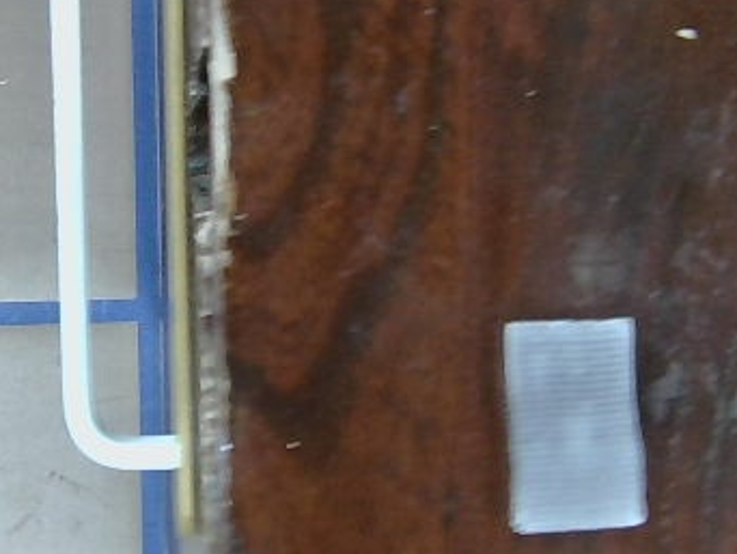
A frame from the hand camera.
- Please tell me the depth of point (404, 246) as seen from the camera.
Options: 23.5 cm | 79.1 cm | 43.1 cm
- 23.5 cm
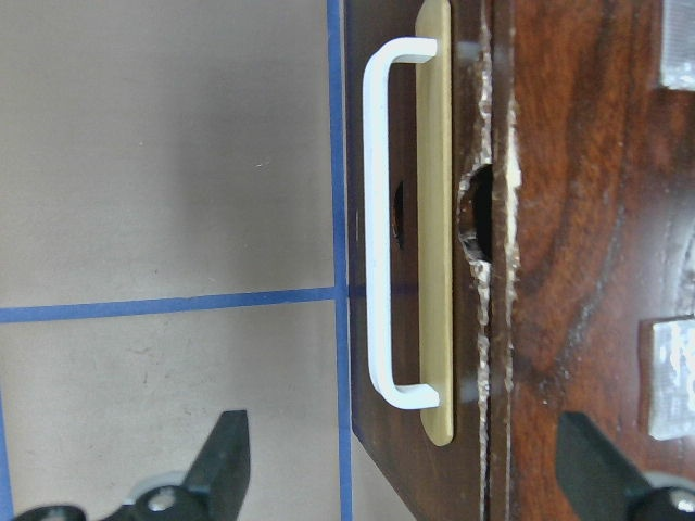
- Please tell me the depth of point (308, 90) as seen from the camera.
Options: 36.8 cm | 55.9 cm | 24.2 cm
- 36.8 cm
